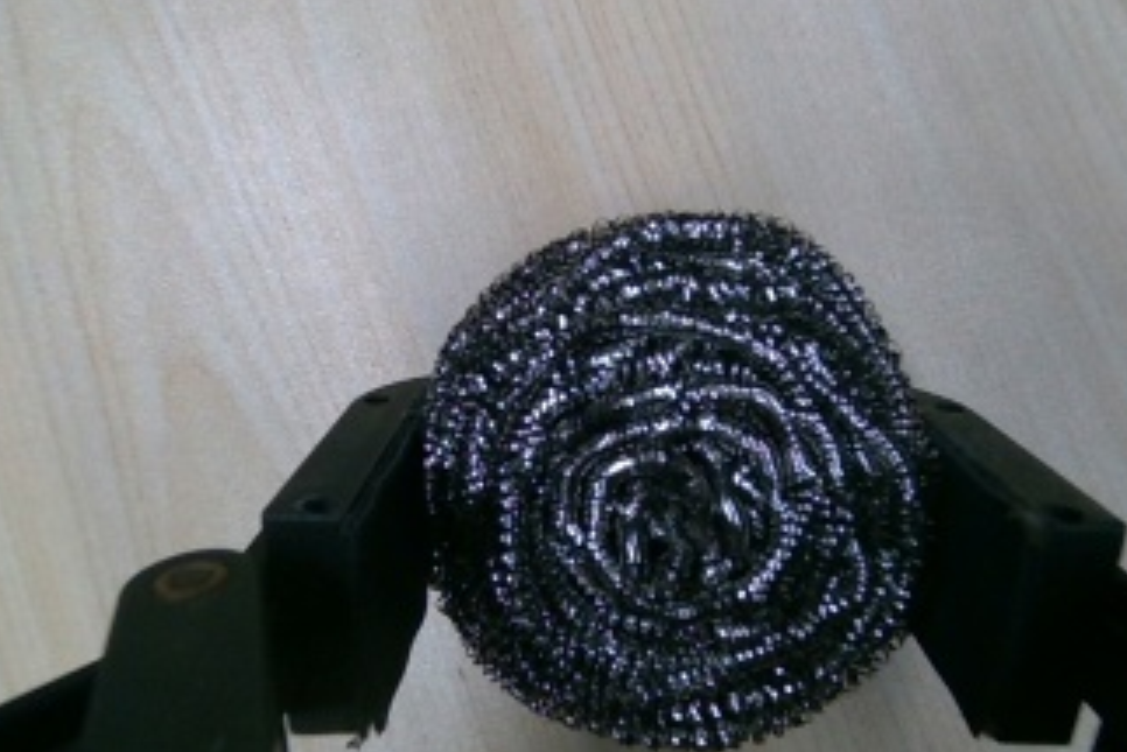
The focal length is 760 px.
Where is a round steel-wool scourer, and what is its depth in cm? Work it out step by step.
Pixel: (677, 449)
Opposite edges: (677, 215), (677, 746)
Apparent size = 746 - 215 = 531 px
True size ≈ 4.6 cm
Depth = focal length · true size / apparent size = 760 · 4.6 / 531 = 6.6 cm
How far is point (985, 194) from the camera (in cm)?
11.0
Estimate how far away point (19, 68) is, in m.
0.121
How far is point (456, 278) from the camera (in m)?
0.116
